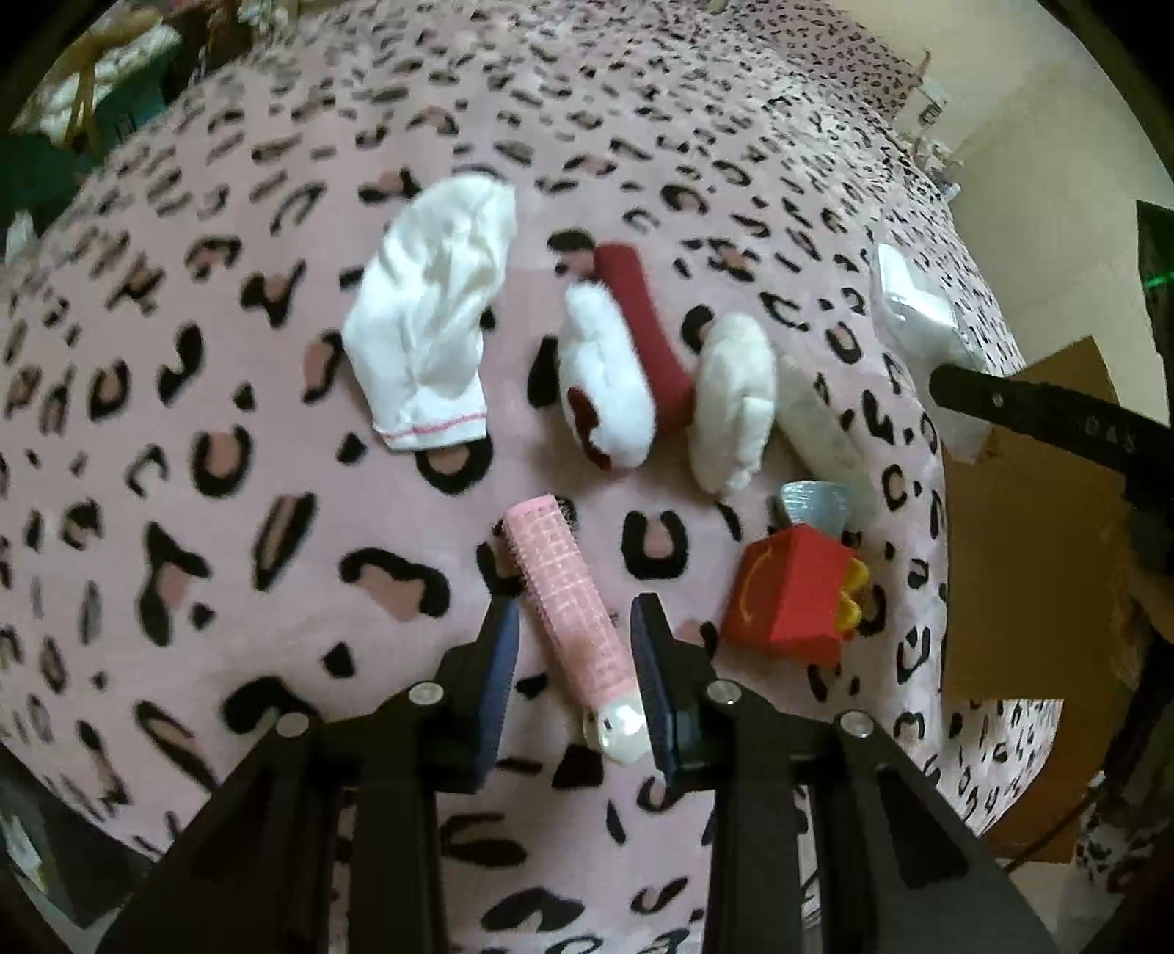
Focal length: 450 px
Input: If the sock were picked up and set down at the plush, which way would it have moved across the image: left or right?
Output: right
Input: Moving the toy box near <789, 599> toward the pink cylindrical hair roller: is that a move to the left or to the right in this view?
Output: left
Input: With the pink cylindrical hair roller as the fixed target, is the sock moved down or up in the image?
Output: down
